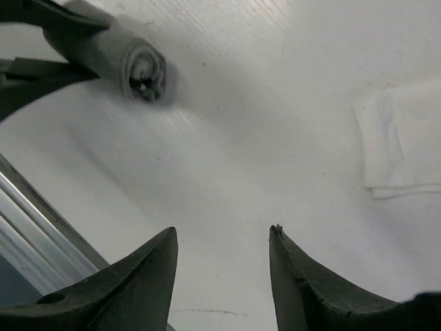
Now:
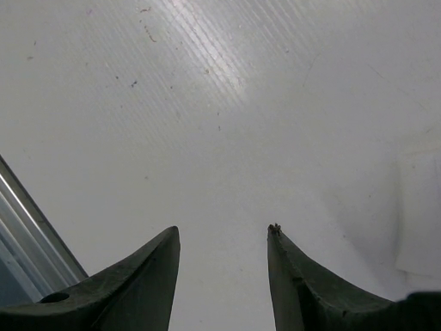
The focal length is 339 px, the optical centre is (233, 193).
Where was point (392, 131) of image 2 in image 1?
[345, 87]
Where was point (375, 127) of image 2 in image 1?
[333, 86]
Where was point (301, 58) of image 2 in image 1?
[274, 44]
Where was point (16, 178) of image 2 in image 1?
[28, 184]
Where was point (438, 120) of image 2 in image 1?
[374, 74]
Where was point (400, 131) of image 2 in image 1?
[350, 86]
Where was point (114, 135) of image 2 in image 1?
[126, 126]
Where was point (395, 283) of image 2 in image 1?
[365, 201]
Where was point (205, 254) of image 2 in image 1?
[215, 214]
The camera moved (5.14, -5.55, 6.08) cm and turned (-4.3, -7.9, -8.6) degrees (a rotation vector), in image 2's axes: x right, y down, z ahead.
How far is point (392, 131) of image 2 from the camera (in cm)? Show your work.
In image 1: (345, 87)
Lens distortion: small
Corrected for the turn = (345, 87) rotated by (4.3, 7.9, 8.6) degrees = (422, 74)
Disparity in y = 74 − 131 = -57 px
Pixels from centre = 74 − 193 = -119 px
Depth = (focal length × move down − pixels from centre × move ahead) ÷ disparity = (339 × (-5.55) − (-119) × 6.08) ÷ (-57) = (-1881.45 − (-723.52)) ÷ (-57) = -1157.93 ÷ (-57) = 20.3 cm
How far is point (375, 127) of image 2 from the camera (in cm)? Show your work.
In image 1: (333, 86)
Lens distortion: small
Corrected for the turn = (333, 86) rotated by (4.3, 7.9, 8.6) degrees = (408, 72)
Disparity in y = 72 − 127 = -55 px
Pixels from centre = 72 − 193 = -121 px
Depth = (focal length × move down − pixels from centre × move ahead) ÷ disparity = (339 × (-5.55) − (-121) × 6.08) ÷ (-55) = (-1881.45 − (-735.68)) ÷ (-55) = -1145.77 ÷ (-55) = 20.8 cm
